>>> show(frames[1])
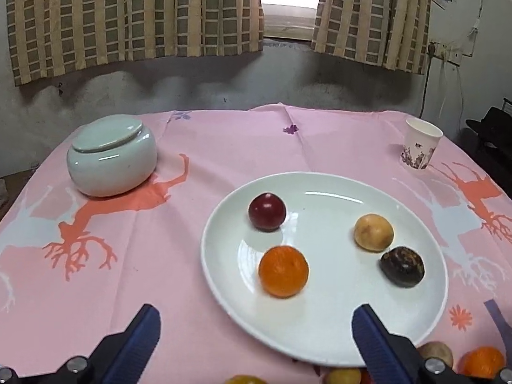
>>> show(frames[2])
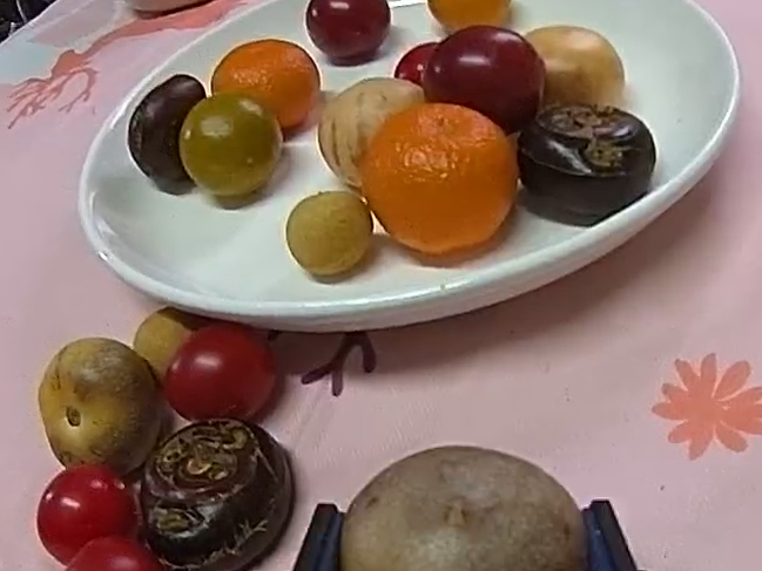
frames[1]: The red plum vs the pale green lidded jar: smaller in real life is the red plum.
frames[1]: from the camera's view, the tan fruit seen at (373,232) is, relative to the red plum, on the right.
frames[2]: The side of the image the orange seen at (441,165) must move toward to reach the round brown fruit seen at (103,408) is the left.
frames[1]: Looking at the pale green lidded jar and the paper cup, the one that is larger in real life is the pale green lidded jar.
